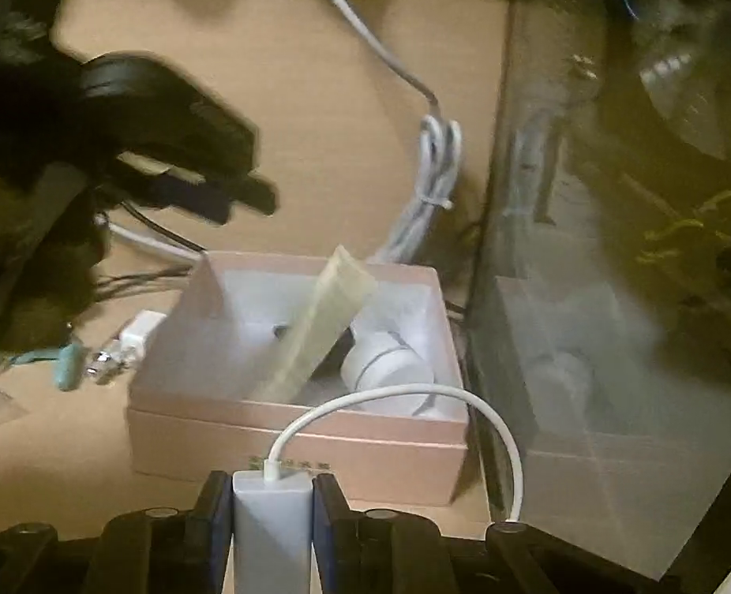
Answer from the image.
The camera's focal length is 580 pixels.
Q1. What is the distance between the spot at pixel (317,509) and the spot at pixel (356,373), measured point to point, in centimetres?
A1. 27.5

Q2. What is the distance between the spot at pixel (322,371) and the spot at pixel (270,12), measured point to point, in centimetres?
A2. 28.9

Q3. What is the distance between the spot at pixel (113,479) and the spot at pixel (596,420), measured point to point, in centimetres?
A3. 28.2

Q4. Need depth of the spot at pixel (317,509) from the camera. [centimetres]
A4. 11.0

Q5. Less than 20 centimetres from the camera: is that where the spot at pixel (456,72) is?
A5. No.

